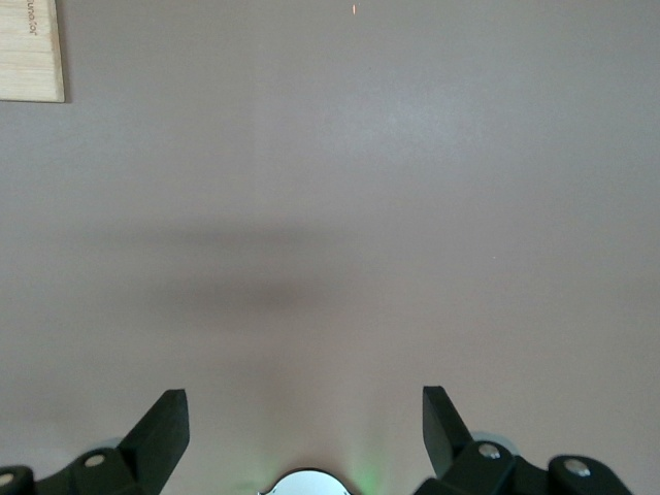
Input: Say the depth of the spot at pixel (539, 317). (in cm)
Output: 63.2 cm
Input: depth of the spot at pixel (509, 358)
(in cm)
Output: 64.8 cm
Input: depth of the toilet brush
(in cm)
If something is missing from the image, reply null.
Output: null
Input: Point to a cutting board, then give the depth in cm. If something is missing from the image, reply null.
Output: (32, 48), 54.9 cm
